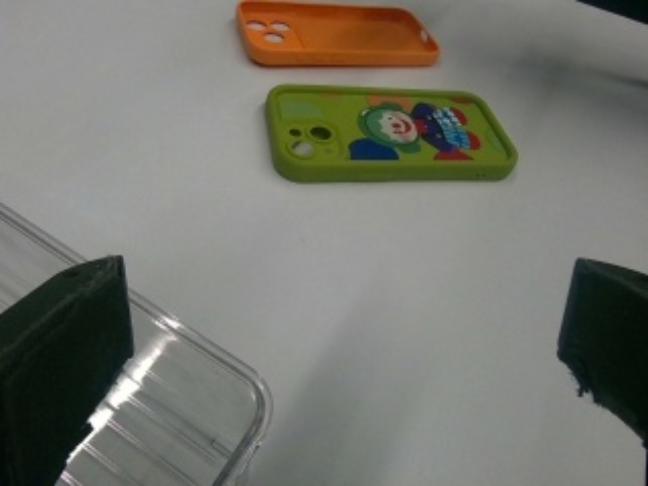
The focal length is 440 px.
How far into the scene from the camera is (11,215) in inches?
7.79

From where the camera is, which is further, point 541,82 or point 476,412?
point 541,82

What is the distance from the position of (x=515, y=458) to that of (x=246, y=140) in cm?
20.6

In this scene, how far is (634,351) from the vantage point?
7.4 cm

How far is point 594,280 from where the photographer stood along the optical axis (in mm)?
80

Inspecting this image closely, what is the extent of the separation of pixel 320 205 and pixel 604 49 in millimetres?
362

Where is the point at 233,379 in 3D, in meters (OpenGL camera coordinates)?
(-0.036, -0.054, -0.171)

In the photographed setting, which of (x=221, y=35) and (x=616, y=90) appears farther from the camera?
(x=616, y=90)

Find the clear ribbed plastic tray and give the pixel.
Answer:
[7, 304]

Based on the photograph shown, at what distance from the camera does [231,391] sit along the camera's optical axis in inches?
6.62

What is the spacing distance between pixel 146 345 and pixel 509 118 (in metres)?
0.285

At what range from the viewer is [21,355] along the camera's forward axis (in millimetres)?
55

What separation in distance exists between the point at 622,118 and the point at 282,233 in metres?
0.300

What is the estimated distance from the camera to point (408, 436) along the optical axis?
0.171 meters

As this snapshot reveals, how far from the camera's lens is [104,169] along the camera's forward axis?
0.225 meters

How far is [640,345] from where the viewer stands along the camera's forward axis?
0.073m

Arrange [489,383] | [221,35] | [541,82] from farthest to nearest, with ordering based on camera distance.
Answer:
[541,82] → [221,35] → [489,383]

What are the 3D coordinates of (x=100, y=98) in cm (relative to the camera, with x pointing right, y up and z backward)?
(-13.5, 8.7, -25.8)
